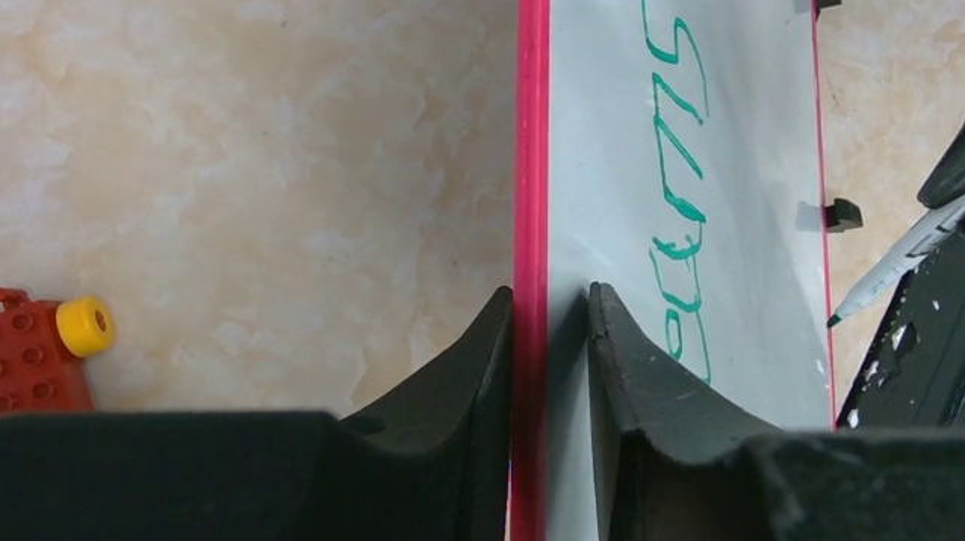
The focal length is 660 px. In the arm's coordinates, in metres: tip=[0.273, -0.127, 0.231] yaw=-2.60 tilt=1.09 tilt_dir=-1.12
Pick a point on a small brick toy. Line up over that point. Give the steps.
Small brick toy: pixel (20, 351)
Going straight down, the gripper lands at: (554, 301)
Offset right in the image ≈ -0.210 m
Offset up in the image ≈ -0.012 m
Image right, in the arm's axes = (cos(yaw), sin(yaw)) = (cos(-2.60), sin(-2.60)) = (-0.857, -0.516)
Image up, in the arm's axes = (-sin(yaw), cos(yaw)) = (0.516, -0.857)
Move = offset right · image right + offset up · image up = -0.210 · (-0.857, -0.516) + (-0.012) · (0.516, -0.857) = (0.174, 0.119) m
Target = tip + move = (0.273, -0.127) + (0.174, 0.119) = (0.447, -0.008) m
Length of the move = √(0.174² + 0.119²) = 0.211 m
Lined up before moving (within 0.02 m)? 0.211 ≥ 0.02, so no
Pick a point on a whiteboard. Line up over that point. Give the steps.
Whiteboard: pixel (682, 121)
Going straight down, the gripper lands at: (554, 301)
Offset right in the image ≈ 0.048 m
Offset up in the image ≈ 0.060 m
Image right, in the arm's axes = (cos(yaw), sin(yaw)) = (cos(-2.60), sin(-2.60)) = (-0.857, -0.516)
Image up, in the arm's axes = (-sin(yaw), cos(yaw)) = (0.516, -0.857)
Move = offset right · image right + offset up · image up = 0.048 · (-0.857, -0.516) + 0.060 · (0.516, -0.857) = (-0.010, -0.076) m
Target = tip + move = (0.273, -0.127) + (-0.010, -0.076) = (0.263, -0.203) m
Length of the move = √((-0.010)² + (-0.076)²) = 0.077 m
Lined up before moving (within 0.02 m)? 0.077 ≥ 0.02, so no
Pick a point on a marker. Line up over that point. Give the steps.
Marker: pixel (932, 230)
Going straight down, the gripper lands at: (554, 301)
Offset right in the image ≈ 0.132 m
Offset up in the image ≈ 0.028 m
Image right, in the arm's axes = (cos(yaw), sin(yaw)) = (cos(-2.60), sin(-2.60)) = (-0.857, -0.516)
Image up, in the arm's axes = (-sin(yaw), cos(yaw)) = (0.516, -0.857)
Move = offset right · image right + offset up · image up = 0.132 · (-0.857, -0.516) + 0.028 · (0.516, -0.857) = (-0.099, -0.092) m
Target = tip + move = (0.273, -0.127) + (-0.099, -0.092) = (0.174, -0.219) m
Length of the move = √((-0.099)² + (-0.092)²) = 0.135 m
Lined up before moving (within 0.02 m)? 0.135 ≥ 0.02, so no
